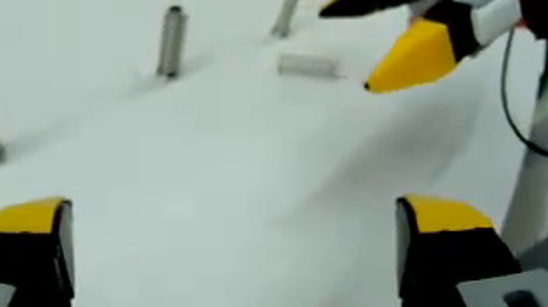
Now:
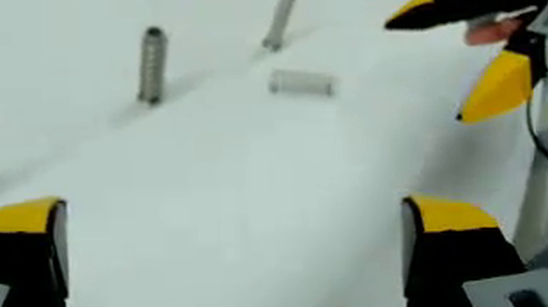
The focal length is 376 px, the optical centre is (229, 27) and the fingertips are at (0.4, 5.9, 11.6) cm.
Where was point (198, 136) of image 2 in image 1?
[211, 108]
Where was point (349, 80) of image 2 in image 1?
[350, 65]
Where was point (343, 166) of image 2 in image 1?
[345, 143]
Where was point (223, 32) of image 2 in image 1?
[235, 18]
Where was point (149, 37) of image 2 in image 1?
[170, 15]
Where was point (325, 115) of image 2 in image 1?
[328, 98]
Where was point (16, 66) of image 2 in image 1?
[42, 41]
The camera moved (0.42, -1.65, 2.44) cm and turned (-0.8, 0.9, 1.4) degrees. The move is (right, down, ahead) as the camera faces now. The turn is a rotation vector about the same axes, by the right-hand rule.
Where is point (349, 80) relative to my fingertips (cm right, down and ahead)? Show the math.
Same point in image 1: (350, 65)
Lens distortion: small
Corrected for the turn = (350, 65) rotated by (0.8, -0.9, -1.4) degrees = (344, 57)
Disparity in y = 57 - 80 = -23 px
Pixels from centre = 57 - 27 = 30 px
Depth = (focal length * move down - pixels from centre * move ahead) / disparity = (376 * (-1.65) - 30 * 2.44) / (-23) = (-620.4 - 73.2) / (-23) = -693.6 / (-23) = 30.2 cm
Right of the camera: about 10.0 cm
Down from the camera: about 4.4 cm
Offset = (right, down, depth) - fingertips = (10.0, 4.4, 30.2) - (0.4, 5.9, 11.6) = (9.6, -1.5, 18.6) cm
If I closed now, would that point be between the fingertips? no
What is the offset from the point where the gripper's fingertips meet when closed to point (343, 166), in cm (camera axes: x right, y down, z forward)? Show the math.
Same point in image 1: (345, 143)
Lens distortion: too large to triangulate
Depth by eye: about 23.2 cm
Right of the camera: about 7.7 cm
Down from the camera: about 9.4 cm
Offset = (right, down, depth) - fingertips = (7.7, 9.4, 23.2) - (0.4, 5.9, 11.6) = (7.3, 3.5, 11.6) cm
If I closed now, would that point be between the fingertips? no
